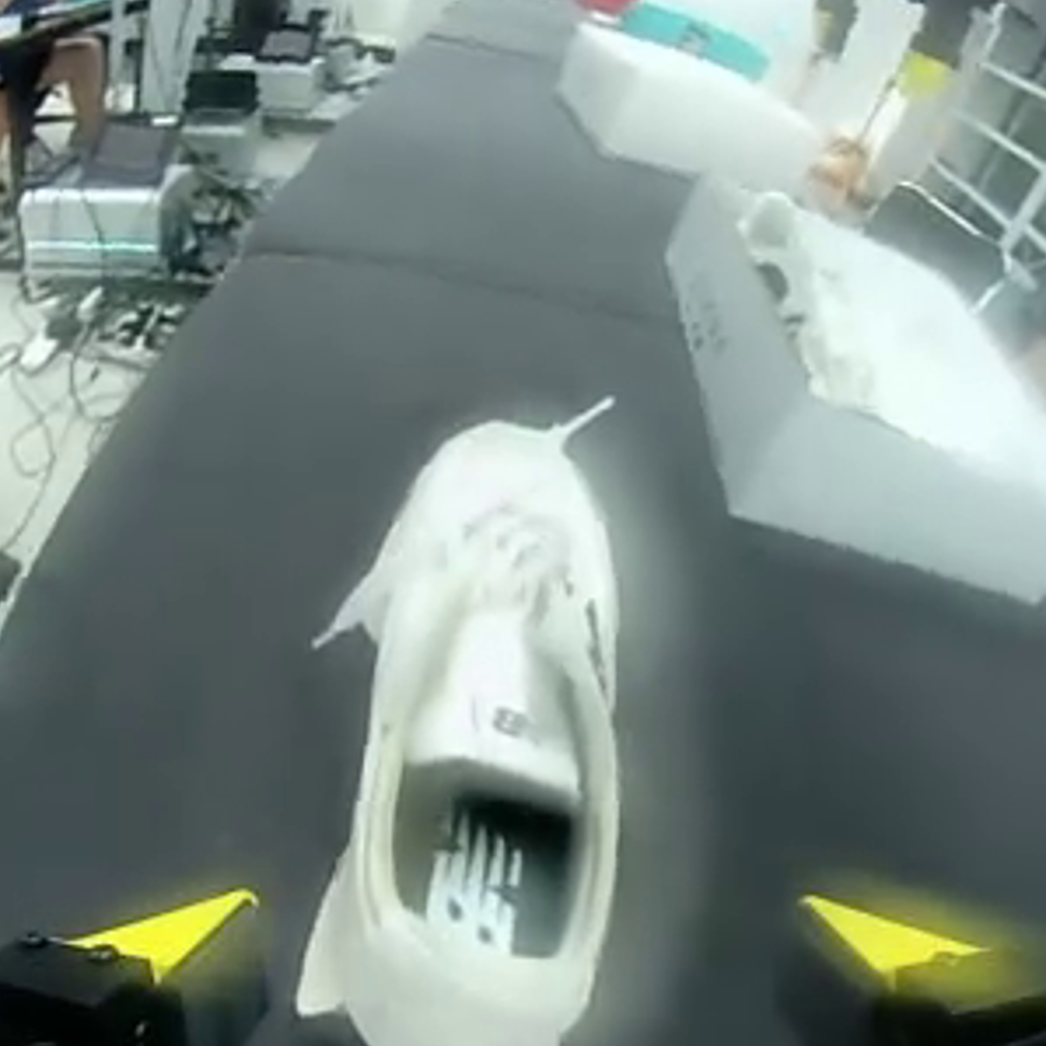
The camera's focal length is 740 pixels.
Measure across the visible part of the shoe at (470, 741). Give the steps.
Actual size ≈ 7.1 cm
Endpoints: (370, 735), (614, 750)
Size in the image = sqrt((614 - 370)^2 + (750 - 735)^2) = 244 px
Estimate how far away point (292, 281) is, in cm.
47.3
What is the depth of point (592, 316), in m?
0.540
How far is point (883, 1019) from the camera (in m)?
0.068
